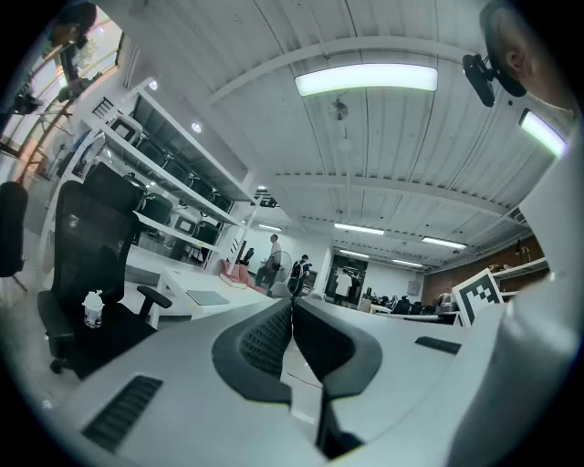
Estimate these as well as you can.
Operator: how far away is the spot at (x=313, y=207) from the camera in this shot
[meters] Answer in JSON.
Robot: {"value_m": 4.106}
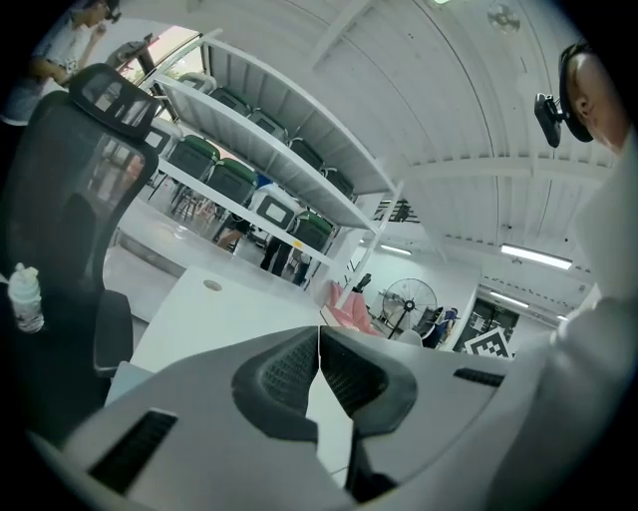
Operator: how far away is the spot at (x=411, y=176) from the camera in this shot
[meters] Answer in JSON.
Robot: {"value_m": 2.029}
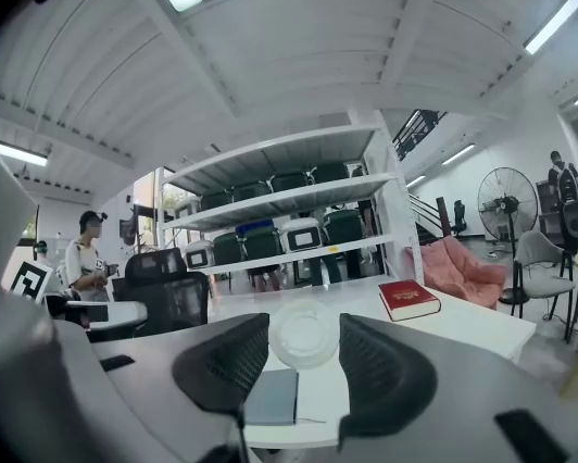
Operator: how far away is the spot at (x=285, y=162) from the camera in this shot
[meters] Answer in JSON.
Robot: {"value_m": 1.562}
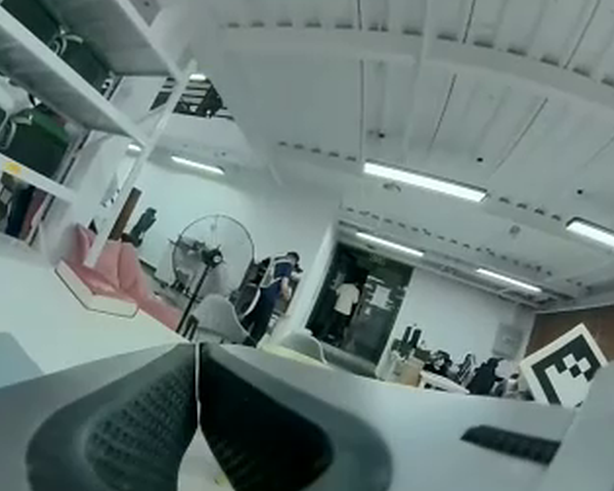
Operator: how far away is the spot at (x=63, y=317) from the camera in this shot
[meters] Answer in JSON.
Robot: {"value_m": 0.511}
